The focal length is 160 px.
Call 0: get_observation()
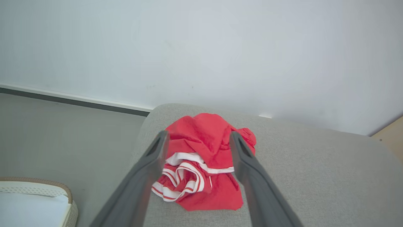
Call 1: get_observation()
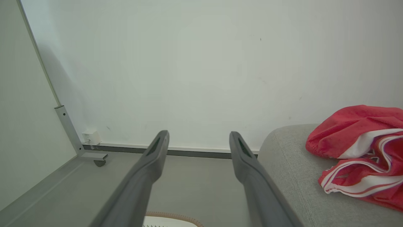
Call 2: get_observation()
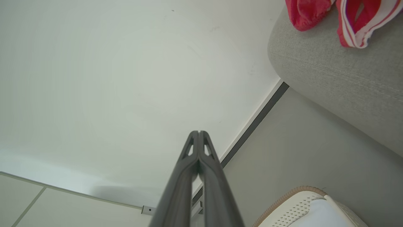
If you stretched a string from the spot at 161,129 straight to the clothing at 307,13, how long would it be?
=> 71.0 centimetres
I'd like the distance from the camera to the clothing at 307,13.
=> 20.3 centimetres
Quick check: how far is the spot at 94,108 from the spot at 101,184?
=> 56.4 centimetres
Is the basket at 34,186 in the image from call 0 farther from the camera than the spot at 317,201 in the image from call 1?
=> yep
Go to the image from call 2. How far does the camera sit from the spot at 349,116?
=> 23.2 centimetres
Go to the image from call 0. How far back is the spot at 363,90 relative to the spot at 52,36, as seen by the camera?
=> 8.9 centimetres
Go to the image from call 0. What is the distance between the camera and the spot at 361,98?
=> 59.9 centimetres
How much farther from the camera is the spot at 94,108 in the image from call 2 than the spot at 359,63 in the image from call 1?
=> 16.5 centimetres
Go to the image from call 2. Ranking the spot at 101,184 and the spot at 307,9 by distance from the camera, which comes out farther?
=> the spot at 101,184
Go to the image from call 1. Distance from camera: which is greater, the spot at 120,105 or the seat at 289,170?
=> the spot at 120,105
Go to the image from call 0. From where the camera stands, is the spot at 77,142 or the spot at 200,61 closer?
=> the spot at 200,61
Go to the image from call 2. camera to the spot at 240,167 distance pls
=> 84.0 centimetres
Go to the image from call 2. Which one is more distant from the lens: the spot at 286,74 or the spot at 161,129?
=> the spot at 161,129
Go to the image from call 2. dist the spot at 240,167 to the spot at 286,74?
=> 60.3 centimetres
